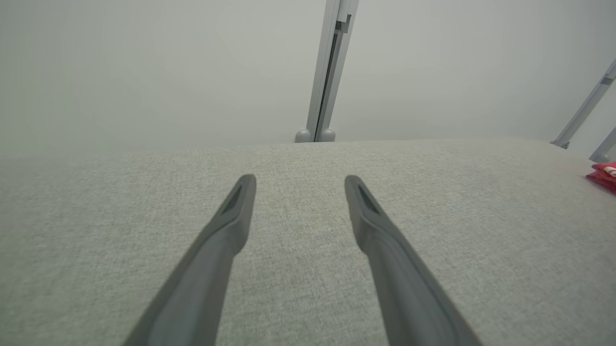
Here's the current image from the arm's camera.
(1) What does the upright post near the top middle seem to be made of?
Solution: It seems to be made of metal, probably aluminium.
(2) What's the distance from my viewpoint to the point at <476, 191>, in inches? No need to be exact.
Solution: 9
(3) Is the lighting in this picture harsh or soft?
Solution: The lighting is soft and even, without any harsh shadows.
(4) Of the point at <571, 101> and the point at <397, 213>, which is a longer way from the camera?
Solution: point at <571, 101>
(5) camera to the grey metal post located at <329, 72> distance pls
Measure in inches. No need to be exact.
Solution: 22
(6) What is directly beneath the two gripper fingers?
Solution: A plain, speckled greyish surface is beneath them.
